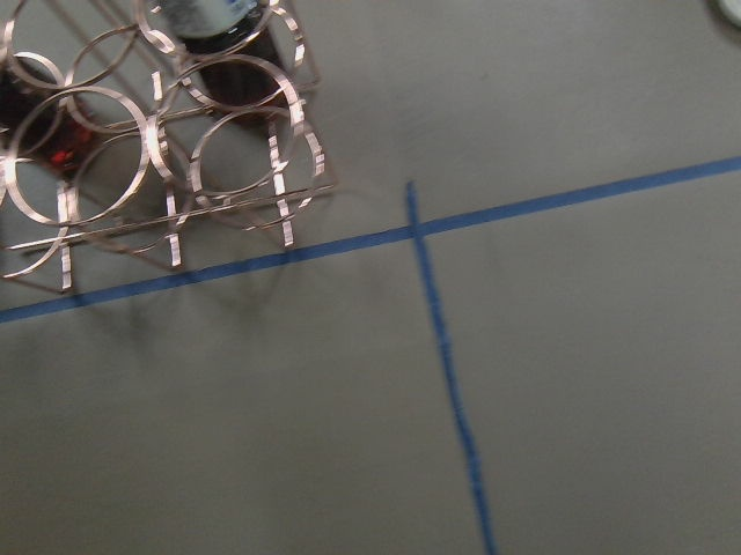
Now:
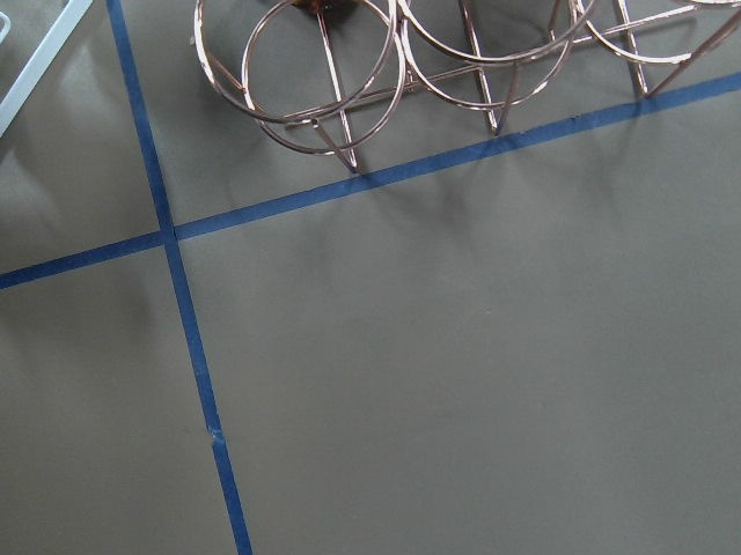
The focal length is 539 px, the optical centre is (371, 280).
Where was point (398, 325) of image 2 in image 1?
[80, 424]
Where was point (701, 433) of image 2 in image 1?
[313, 538]
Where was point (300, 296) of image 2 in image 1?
[7, 394]
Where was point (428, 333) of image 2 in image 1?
[103, 433]
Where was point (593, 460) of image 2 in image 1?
out of view
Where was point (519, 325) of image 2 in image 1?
[176, 431]
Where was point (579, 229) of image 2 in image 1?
[232, 351]
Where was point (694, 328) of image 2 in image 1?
[314, 442]
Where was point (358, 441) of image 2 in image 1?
[31, 528]
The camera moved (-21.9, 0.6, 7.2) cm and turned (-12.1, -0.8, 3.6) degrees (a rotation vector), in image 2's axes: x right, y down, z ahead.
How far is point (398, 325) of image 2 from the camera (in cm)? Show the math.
In image 1: (80, 424)
Lens distortion: small
Without the rotation = (80, 424) rotated by (12.1, 0.8, -3.6) degrees = (106, 323)
Shift in x = 106 - 398 = -292 px
Pixels from centre = 106 - 371 = -265 px
Depth = (focal length · move right - pixels from centre · move ahead) / shift = (539 · (-21.9) - (-265) · 7.2) / (-292) = (-11804.1 - (-1908)) / (-292) = -9896.1 / (-292) = 33.9 cm
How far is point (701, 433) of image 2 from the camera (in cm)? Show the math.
In image 1: (313, 538)
Lens distortion: small
Without the rotation = (313, 538) rotated by (12.1, 0.8, -3.6) degrees = (336, 412)
Shift in x = 336 - 701 = -365 px
Pixels from centre = 336 - 371 = -35 px
Depth = (focal length · move right - pixels from centre · move ahead) / shift = (539 · (-21.9) - (-35) · 7.2) / (-365) = (-11804.1 - (-252)) / (-365) = -11552.1 / (-365) = 31.6 cm
